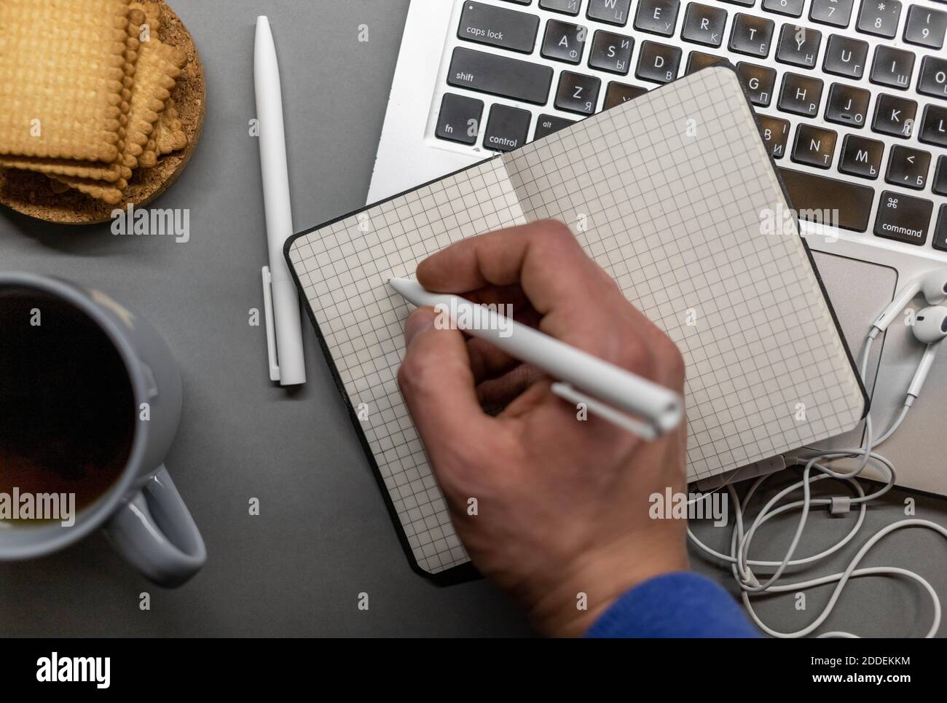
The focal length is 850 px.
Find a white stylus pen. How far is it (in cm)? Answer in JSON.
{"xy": [275, 218], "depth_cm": 33.9}
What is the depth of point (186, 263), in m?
0.349
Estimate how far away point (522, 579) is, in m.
0.272
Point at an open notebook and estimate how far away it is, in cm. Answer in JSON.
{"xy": [660, 257], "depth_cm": 31.5}
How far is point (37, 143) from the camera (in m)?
0.301
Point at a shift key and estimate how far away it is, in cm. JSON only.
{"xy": [500, 76], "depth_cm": 32.7}
